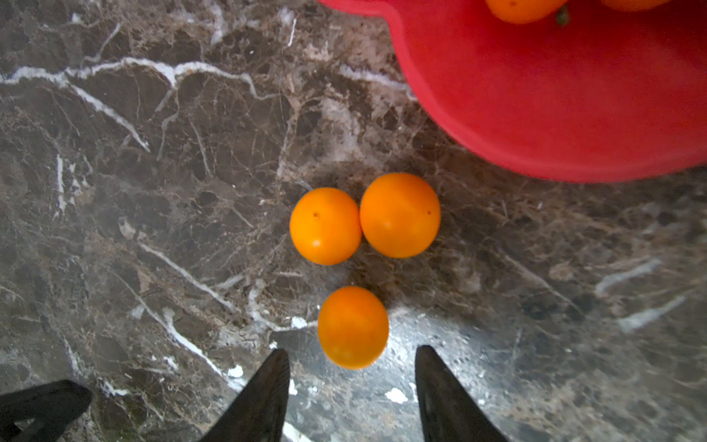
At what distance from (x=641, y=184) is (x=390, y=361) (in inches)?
5.05

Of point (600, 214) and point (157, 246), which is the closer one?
point (600, 214)

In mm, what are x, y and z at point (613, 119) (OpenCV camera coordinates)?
(69, -25, 65)

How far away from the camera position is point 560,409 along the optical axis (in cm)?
11.1

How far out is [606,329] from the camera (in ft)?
0.340

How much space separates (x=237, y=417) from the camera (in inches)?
2.47

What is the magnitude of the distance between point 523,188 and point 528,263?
0.102 ft

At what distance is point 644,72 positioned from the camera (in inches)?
2.91

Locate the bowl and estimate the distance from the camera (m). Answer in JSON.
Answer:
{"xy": [554, 114], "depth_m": 0.069}

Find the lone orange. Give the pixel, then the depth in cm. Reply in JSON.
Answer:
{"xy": [352, 327], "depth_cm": 10.3}

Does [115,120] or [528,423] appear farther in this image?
[115,120]

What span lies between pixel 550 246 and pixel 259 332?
6.23 inches

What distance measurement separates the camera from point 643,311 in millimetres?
100

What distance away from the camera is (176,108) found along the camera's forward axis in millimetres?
151

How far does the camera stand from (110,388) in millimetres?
195

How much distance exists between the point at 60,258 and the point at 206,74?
7.41 inches

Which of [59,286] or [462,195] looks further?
[59,286]

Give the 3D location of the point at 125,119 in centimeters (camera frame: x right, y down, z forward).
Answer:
(-15.0, -6.2, 16.3)

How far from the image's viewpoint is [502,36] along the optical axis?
0.301 ft
